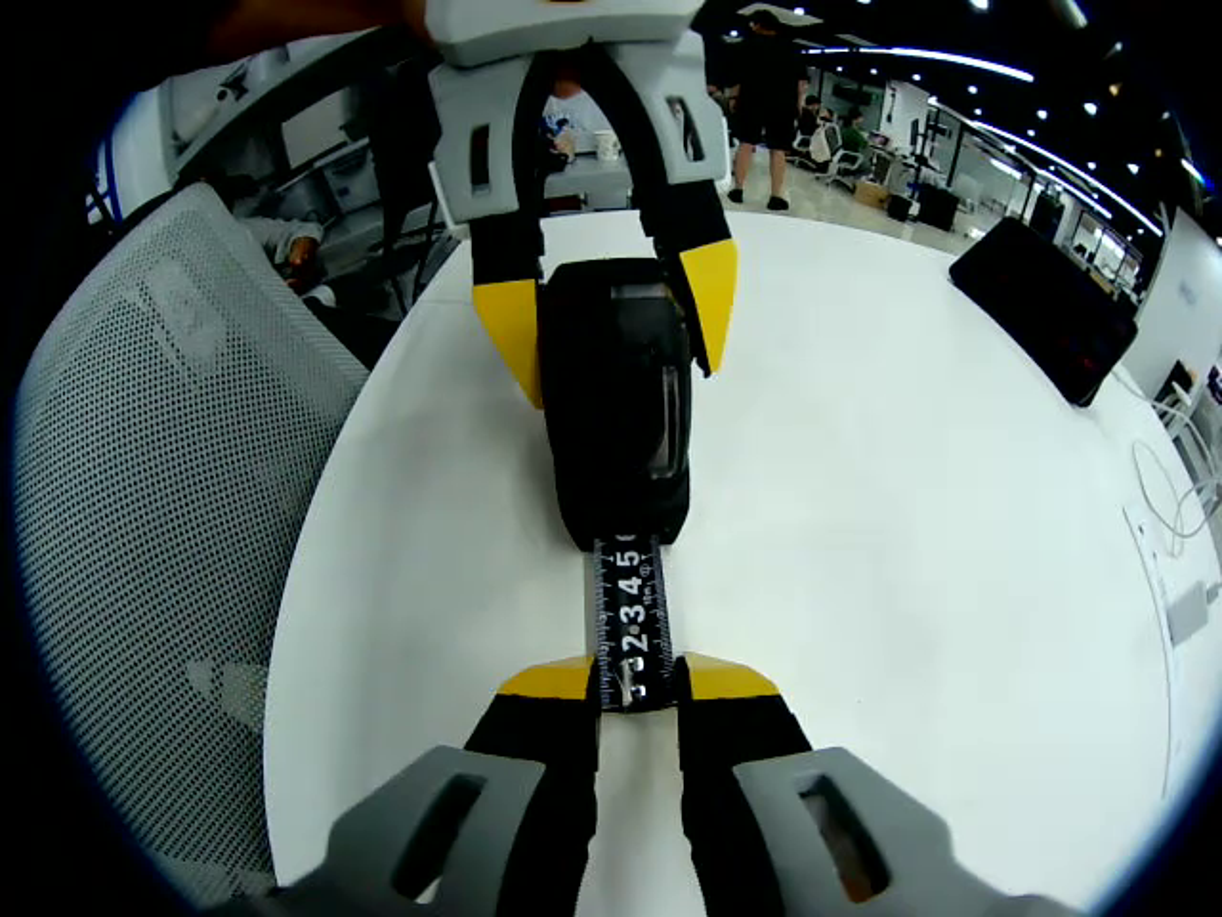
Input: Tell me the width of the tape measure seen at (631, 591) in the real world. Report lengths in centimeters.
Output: approximately 2.3cm
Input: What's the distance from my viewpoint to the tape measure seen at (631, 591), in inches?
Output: approximately 5.1in
